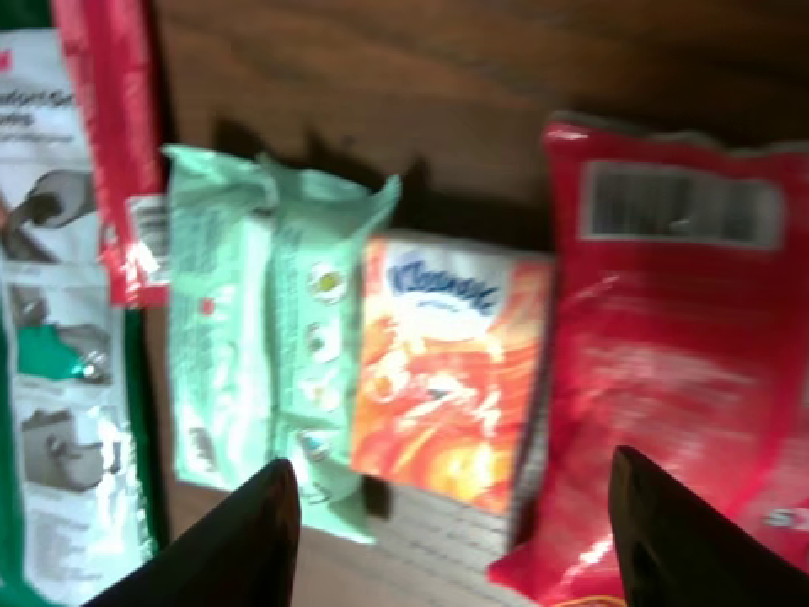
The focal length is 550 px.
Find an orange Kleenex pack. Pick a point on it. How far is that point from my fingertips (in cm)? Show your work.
Where the fingertips would meet: at (440, 502), depth: about 9.5 cm
Orange Kleenex pack: at (455, 292), depth: about 14.4 cm
Forward = object depth - fingertip depth = 14.4 - 9.5 = 4.9 cm
Right of the fingertips: about 0.4 cm
Down from the fingertips: about -3.7 cm
Total distance = sqrt(forward^2 + right^2 + down^2) = sqrt(4.9^2 + 0.4^2 + (-3.7)^2) = 6.2 cm
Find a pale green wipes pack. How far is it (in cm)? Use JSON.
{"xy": [332, 211], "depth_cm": 16.1}
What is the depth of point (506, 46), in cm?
15.8
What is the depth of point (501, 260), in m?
0.142
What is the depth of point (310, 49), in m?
0.176
